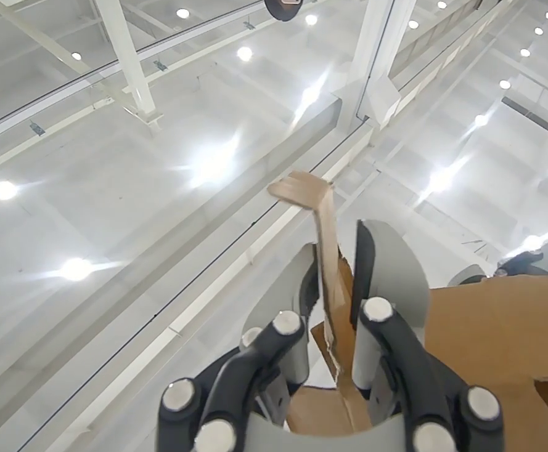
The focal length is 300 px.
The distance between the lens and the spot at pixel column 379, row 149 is 16.1ft.
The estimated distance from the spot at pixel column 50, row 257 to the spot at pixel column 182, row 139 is 7.4ft.
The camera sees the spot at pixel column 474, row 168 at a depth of 14.3ft.
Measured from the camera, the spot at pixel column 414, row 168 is 15.0ft away.
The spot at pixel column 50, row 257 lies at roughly 12.5ft from the camera.
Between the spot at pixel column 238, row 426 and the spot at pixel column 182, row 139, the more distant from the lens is the spot at pixel column 182, row 139.
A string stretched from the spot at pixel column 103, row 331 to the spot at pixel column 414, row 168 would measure 16.2ft.
